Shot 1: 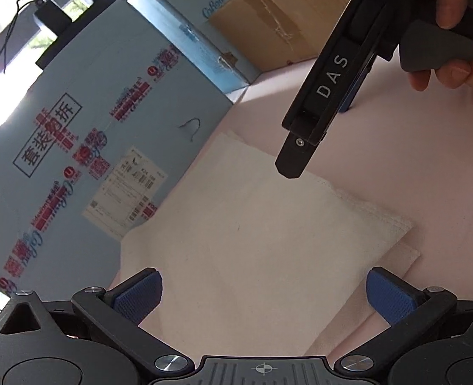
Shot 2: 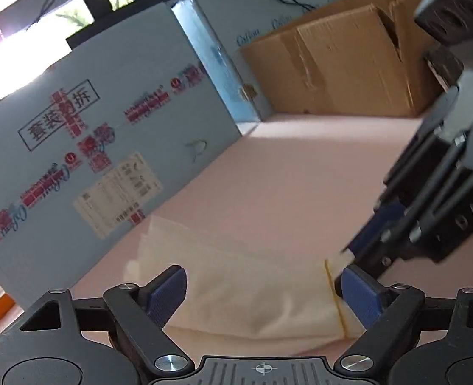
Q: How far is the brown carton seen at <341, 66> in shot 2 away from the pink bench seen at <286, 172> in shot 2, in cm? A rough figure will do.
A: 15 cm.
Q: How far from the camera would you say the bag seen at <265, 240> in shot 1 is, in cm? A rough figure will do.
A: 24 cm.
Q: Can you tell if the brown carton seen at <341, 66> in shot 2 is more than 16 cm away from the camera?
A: Yes.
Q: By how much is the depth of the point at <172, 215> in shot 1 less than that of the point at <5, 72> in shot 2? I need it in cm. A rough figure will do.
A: 201 cm.
